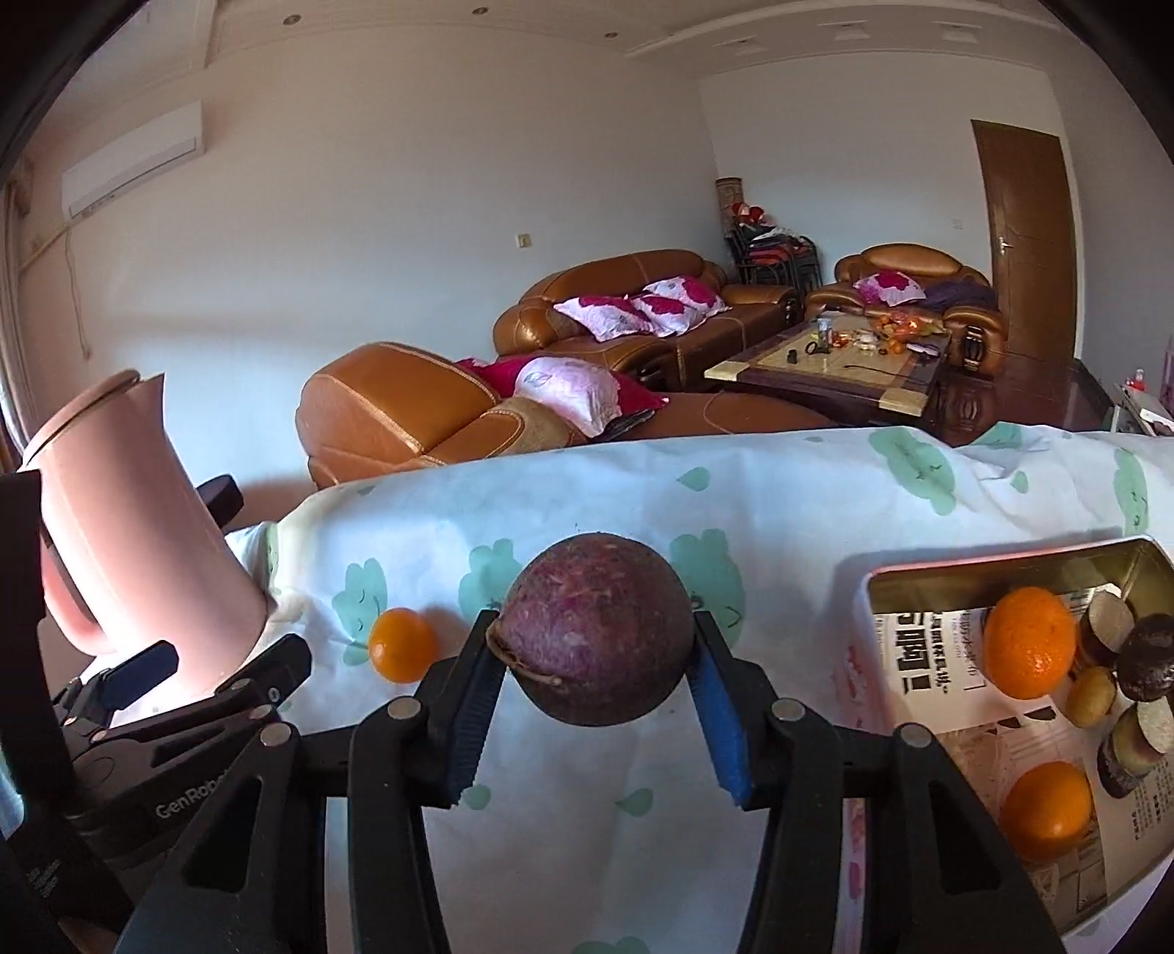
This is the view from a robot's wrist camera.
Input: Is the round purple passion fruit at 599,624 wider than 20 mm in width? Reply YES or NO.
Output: YES.
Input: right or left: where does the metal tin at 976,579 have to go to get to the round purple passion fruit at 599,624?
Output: Left.
